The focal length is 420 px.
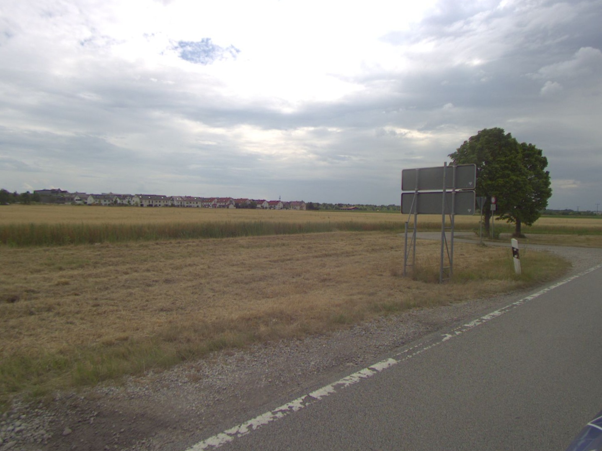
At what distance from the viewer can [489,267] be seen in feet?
42.1

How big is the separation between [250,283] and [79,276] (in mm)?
4094

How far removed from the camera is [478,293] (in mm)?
8374

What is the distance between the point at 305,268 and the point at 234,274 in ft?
7.92

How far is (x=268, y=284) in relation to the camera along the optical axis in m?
9.44

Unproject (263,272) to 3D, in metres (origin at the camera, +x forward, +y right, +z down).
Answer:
(11.01, -1.01, 1.22)

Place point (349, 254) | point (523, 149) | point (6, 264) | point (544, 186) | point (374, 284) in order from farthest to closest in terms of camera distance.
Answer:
point (544, 186) → point (523, 149) → point (349, 254) → point (6, 264) → point (374, 284)

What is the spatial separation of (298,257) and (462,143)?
23767 millimetres

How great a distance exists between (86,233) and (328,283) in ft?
42.3

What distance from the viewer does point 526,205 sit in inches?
1506

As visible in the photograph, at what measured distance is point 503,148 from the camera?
109ft

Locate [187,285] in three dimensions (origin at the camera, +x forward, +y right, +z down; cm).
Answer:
(886, -248, 126)

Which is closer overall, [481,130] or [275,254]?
[275,254]

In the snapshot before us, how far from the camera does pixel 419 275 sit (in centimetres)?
1122

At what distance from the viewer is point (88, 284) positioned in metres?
8.37

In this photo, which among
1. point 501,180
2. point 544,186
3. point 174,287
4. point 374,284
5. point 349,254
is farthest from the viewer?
point 544,186

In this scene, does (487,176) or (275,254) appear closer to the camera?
(275,254)

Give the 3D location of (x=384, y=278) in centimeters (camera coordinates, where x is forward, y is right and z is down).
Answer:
(1051, 204, 127)

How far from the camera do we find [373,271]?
12014 millimetres

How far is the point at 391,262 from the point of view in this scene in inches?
549

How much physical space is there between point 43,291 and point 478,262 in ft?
40.4

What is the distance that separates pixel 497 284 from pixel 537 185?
104 feet

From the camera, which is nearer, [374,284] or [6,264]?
[374,284]
